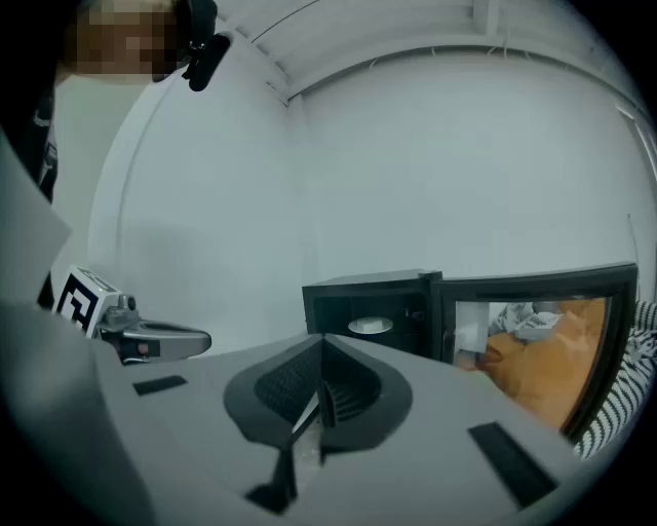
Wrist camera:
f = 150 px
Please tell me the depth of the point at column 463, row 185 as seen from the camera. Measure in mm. 646 mm
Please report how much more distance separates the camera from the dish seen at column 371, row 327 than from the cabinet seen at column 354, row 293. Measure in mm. 69 mm
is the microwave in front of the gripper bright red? no, the microwave is black.
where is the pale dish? the pale dish is inside the black microwave.
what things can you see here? a microwave, a dish, gripper jaws, a marker cube, a person
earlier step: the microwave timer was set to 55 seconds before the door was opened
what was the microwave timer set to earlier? 55 seconds
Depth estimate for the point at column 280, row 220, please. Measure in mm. 928 mm
